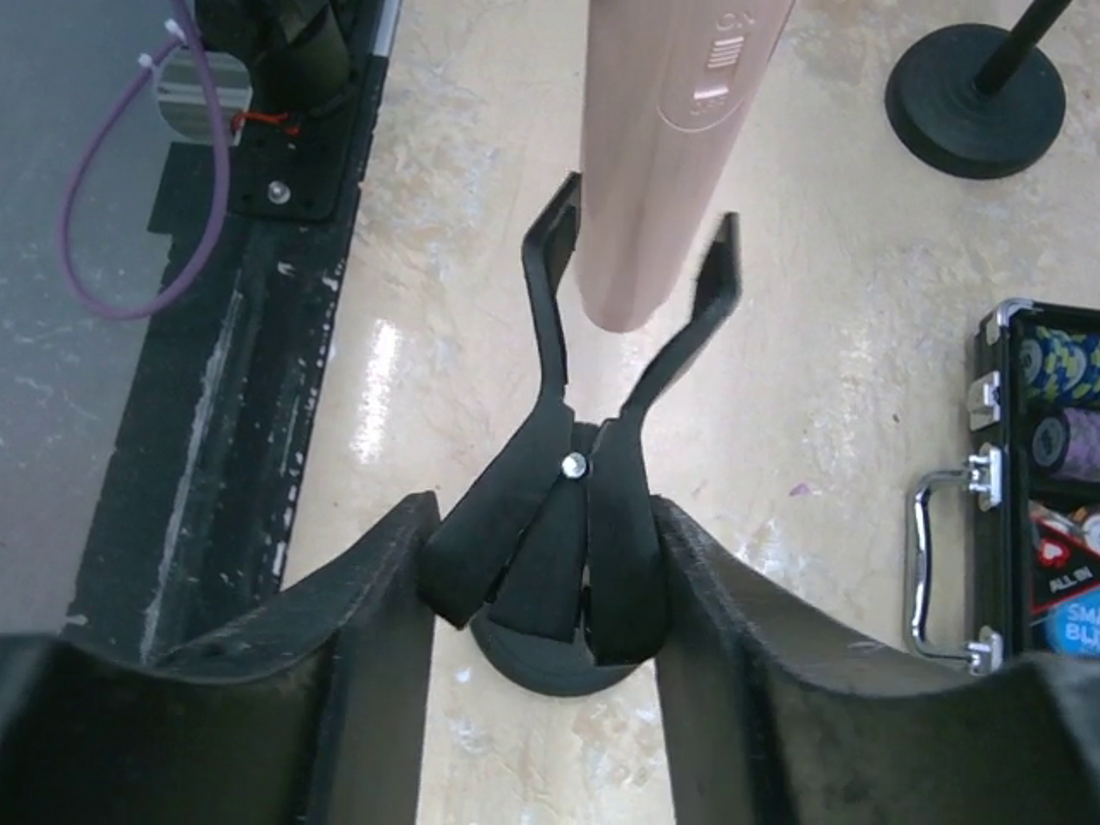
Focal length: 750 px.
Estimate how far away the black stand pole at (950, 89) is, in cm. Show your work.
Physical size ≈ 10.9 cm
Opposite edges: (887, 89), (1063, 89)
Size in the image = 1063 − 887 = 176 px
Distance from the camera = focal length × physical size / size in the image = 750 × 10.9 / 176 = 46.4 cm
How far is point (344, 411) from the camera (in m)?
0.439
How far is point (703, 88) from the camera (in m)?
0.125
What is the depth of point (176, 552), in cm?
41.3
